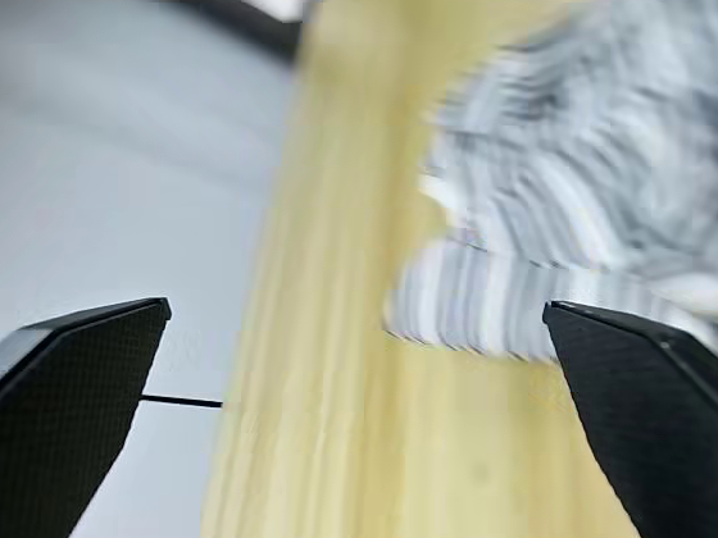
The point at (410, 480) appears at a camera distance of 24.8 cm.
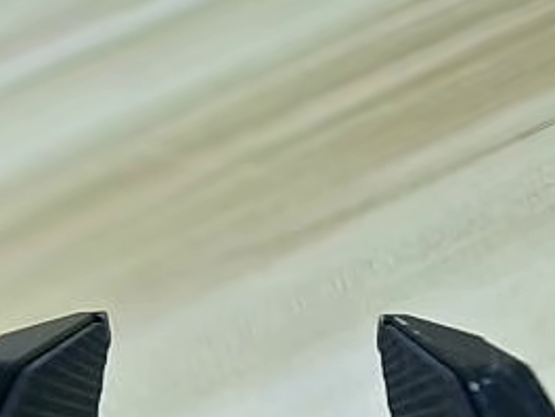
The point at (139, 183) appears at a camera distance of 19.8 cm.
